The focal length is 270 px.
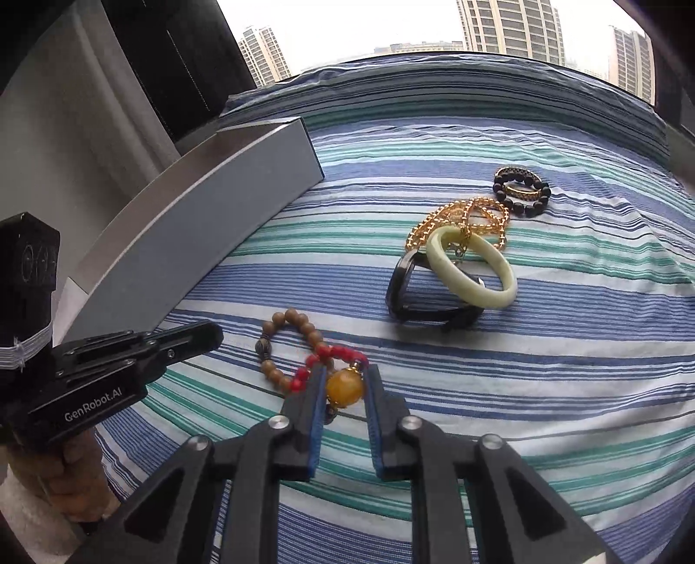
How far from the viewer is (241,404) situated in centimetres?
18.8

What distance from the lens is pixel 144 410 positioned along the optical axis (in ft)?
0.677

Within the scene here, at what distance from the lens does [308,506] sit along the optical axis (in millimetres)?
132

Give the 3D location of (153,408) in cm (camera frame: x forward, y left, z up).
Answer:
(20.6, 19.5, -11.2)

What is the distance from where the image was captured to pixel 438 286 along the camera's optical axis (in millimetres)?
202

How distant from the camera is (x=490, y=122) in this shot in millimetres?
361

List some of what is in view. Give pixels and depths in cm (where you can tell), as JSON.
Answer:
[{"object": "open grey box", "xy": [195, 226], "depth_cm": 26.0}, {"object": "brown wooden bead bracelet", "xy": [300, 329]}, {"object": "gold chain", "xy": [460, 221]}, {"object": "pale jade bangle", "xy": [471, 267]}, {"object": "amber bead", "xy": [345, 387], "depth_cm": 11.2}, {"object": "dark watch", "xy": [416, 295], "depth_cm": 20.4}]

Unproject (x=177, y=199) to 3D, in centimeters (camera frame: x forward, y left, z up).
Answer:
(23.4, 18.1, 10.8)

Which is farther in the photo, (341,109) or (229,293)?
(341,109)

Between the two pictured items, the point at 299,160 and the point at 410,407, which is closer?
the point at 410,407

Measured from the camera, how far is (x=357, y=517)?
0.400 feet

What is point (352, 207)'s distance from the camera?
0.293 meters

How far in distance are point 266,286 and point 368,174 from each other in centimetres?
20.1

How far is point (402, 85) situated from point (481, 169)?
304 millimetres

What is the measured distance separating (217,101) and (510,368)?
101.9 cm

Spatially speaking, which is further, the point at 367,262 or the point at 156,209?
the point at 156,209

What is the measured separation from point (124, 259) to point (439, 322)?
0.311m

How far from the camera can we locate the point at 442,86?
378 mm
